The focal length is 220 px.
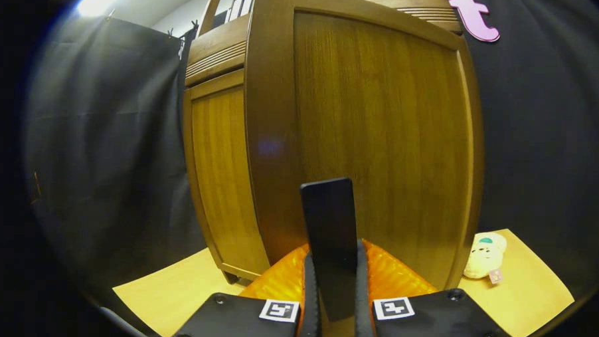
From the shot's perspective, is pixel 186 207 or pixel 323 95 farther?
pixel 186 207

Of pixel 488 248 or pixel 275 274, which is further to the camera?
pixel 488 248

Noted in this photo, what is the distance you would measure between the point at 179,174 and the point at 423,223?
123.4cm

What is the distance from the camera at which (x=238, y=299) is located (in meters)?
0.076

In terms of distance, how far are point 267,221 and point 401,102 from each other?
0.166 meters

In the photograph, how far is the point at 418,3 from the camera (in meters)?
0.192

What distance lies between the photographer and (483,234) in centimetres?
43.5

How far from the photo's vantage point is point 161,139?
1.034 m

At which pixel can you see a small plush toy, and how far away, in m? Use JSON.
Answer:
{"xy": [484, 254], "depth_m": 0.348}

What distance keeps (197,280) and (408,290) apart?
2.245 ft

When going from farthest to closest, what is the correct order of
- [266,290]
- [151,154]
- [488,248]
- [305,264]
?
[151,154] → [488,248] → [305,264] → [266,290]

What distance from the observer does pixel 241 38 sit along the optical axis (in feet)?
1.106

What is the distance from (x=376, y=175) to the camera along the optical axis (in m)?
0.177

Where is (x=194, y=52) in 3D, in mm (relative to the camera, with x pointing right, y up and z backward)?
(-275, 308, -400)

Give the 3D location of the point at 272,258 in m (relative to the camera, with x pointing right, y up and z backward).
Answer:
(-0.024, -0.081, -0.154)

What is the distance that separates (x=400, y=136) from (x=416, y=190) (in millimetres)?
66

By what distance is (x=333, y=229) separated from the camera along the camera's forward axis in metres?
0.120

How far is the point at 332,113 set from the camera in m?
0.160
